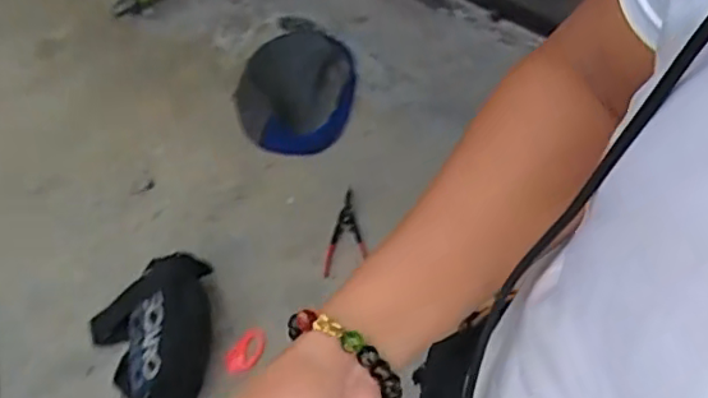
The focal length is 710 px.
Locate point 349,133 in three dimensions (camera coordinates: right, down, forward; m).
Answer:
(-0.012, -0.170, 1.842)

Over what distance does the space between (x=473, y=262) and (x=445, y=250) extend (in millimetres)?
17

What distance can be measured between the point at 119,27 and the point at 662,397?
1989mm

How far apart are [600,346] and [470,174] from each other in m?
0.142

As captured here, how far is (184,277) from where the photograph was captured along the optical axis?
4.928ft

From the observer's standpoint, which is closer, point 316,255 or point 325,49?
point 316,255

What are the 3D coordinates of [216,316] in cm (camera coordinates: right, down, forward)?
(-29.3, 25.3, 152.3)

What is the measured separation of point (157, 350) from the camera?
137.2cm

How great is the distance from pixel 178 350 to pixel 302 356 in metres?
1.135

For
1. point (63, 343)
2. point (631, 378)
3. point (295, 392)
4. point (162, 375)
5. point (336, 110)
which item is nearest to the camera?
point (631, 378)

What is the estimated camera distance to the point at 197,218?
1.695 meters

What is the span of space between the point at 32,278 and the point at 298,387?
1424 mm

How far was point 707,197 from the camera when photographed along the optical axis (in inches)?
9.62

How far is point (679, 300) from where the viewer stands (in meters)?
0.251

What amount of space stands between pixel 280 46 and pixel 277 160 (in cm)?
34.1

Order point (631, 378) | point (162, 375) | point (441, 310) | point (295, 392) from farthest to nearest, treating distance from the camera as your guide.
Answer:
1. point (162, 375)
2. point (441, 310)
3. point (295, 392)
4. point (631, 378)

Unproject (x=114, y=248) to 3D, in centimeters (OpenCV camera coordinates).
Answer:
(-55.5, 11.4, 165.4)

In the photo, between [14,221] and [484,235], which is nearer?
[484,235]

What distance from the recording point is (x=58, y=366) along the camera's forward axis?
1.497 metres

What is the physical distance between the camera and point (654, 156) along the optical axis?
0.273 m

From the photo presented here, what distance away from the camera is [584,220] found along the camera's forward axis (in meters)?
0.324

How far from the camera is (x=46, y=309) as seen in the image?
62.64 inches

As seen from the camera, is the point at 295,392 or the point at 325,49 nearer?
the point at 295,392
